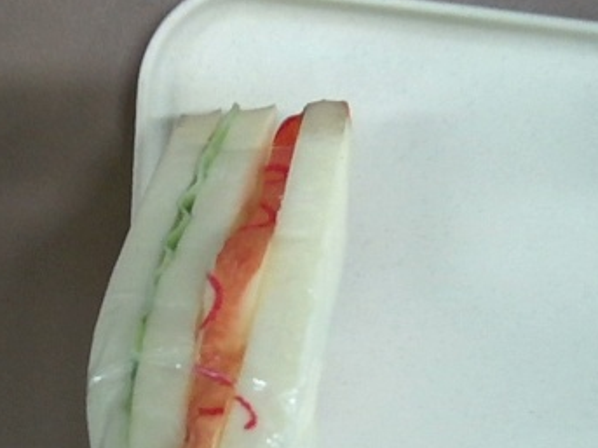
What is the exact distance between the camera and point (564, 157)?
0.821ft

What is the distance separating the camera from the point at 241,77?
8.78 inches

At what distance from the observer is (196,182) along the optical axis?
16.6cm

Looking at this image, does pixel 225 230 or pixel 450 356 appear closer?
pixel 225 230

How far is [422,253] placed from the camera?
0.821 feet

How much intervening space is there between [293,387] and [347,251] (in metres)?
0.114

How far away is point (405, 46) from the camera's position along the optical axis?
9.07 inches

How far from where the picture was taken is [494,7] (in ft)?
0.765

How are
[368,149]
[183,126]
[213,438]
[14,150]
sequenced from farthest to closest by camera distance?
[368,149] > [14,150] > [183,126] > [213,438]

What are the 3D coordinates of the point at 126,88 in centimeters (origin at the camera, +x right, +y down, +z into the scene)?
(-5.6, -4.3, 21.8)

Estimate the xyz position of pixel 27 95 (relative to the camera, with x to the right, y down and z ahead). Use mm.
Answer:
(-87, -41, 213)

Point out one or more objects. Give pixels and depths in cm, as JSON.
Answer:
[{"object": "cream-beige rectangular tray", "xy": [544, 316], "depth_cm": 26.6}, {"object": "wrapped triangular sandwich", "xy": [222, 351], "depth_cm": 13.5}]

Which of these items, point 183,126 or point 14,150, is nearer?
point 183,126

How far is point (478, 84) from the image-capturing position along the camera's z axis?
238 millimetres

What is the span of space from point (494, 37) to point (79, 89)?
13.5cm

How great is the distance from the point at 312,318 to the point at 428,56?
0.122m

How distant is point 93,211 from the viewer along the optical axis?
0.226 m

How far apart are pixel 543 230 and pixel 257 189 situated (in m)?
0.136
